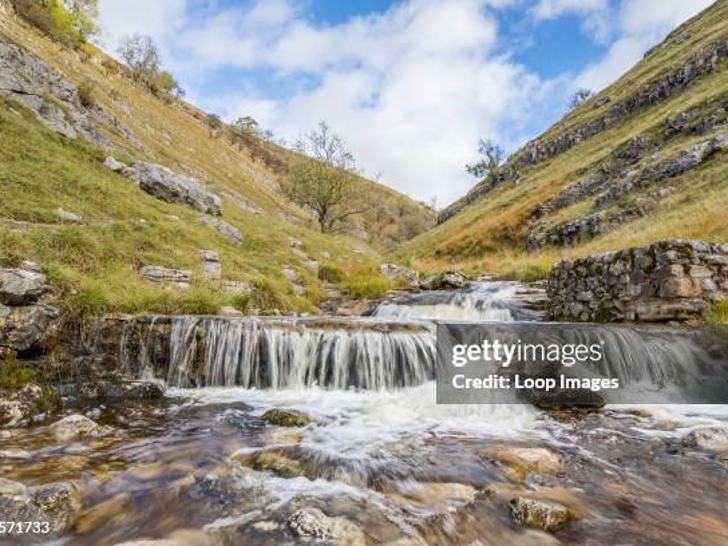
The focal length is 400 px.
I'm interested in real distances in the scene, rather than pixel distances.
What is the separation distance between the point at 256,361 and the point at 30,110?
18.5m

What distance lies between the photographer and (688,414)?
6.35 metres

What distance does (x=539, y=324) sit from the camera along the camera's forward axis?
929 cm

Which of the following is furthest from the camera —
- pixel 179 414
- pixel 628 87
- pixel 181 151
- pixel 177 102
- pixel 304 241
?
pixel 177 102

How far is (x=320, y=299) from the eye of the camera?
15.6 meters

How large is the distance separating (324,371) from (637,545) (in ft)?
18.4

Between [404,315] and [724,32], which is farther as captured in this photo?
[724,32]

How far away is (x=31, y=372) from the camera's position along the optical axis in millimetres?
6243

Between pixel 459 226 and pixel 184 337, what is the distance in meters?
39.8

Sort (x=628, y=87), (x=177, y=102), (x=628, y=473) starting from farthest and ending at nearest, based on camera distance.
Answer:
(x=177, y=102) → (x=628, y=87) → (x=628, y=473)

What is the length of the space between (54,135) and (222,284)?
38.8ft

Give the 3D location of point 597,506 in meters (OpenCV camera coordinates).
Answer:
(2.09, 2.10, 3.62)

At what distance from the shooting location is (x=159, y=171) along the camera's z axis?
18.8 meters

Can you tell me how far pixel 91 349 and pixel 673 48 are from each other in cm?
6882

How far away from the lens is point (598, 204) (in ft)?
87.4

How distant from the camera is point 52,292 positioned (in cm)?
736

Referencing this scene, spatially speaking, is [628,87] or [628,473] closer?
[628,473]

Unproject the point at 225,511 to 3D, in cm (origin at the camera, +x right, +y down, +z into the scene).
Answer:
(-118, 204, 343)

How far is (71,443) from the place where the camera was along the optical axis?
15.5ft

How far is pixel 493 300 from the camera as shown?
46.5 ft

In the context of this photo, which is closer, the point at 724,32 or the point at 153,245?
the point at 153,245

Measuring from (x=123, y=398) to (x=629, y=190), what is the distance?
28078 millimetres

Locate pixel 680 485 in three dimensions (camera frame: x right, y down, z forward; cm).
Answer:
(317, 213, 405)
